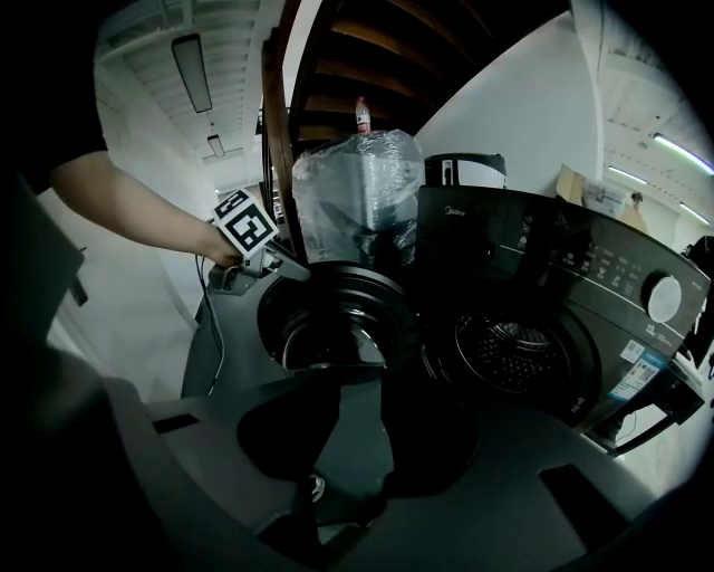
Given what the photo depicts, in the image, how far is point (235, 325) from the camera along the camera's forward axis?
1.229 metres

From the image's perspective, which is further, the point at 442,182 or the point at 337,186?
the point at 442,182

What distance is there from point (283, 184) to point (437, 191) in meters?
1.285

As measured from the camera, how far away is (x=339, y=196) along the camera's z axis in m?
0.648

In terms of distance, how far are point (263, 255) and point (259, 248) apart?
0.062 feet

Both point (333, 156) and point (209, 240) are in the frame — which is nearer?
point (209, 240)

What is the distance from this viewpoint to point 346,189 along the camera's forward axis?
622 mm

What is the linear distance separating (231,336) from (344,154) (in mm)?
1435

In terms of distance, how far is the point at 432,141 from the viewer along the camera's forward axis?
1.307m

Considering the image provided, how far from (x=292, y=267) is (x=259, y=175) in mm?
5335

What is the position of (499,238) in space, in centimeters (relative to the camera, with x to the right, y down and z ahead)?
(24.0, -8.4, 23.5)

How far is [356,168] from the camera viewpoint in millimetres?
562

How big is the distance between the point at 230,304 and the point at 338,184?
1.633 meters

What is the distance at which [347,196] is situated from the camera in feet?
2.086

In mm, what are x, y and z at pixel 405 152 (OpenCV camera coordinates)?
(198, -584, 602)

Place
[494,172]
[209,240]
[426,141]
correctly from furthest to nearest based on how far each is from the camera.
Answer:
[426,141] → [494,172] → [209,240]

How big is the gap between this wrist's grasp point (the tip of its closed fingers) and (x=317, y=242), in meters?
0.855

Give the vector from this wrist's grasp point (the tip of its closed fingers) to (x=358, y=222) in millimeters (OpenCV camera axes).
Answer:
(3, -324, 573)

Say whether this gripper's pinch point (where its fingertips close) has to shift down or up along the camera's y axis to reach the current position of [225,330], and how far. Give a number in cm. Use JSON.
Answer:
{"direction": "down", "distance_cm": 30.8}

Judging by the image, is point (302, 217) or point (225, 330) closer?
point (302, 217)

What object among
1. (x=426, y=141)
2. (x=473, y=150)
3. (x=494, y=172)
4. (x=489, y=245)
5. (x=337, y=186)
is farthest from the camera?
(x=426, y=141)

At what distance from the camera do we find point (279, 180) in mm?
1129

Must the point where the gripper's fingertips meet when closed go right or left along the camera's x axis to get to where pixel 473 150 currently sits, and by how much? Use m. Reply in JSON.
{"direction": "right", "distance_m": 0.990}

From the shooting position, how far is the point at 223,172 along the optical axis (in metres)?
3.190

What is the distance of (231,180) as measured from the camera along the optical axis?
3.442 meters

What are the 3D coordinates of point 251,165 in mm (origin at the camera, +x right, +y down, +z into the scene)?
(-2892, -3253, 3469)

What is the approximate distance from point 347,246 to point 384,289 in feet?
1.395
